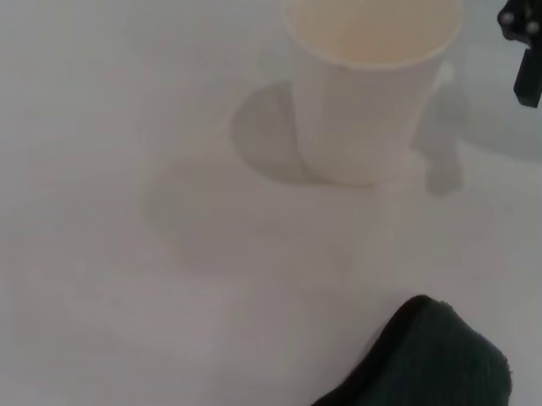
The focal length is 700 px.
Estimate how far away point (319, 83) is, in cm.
27.8
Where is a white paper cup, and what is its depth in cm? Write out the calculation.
Location: (373, 21)
Endpoints: (291, 37), (427, 96)
Size in pixels = sqrt((427 - 291)**2 + (96 - 37)**2) = 148 px
Actual size ~ 6.1 cm
Distance from the camera = focal length * actual size / size in pixels = 700 * 6.1 / 148 = 28.9 cm
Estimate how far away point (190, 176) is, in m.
0.328
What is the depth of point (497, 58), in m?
0.388
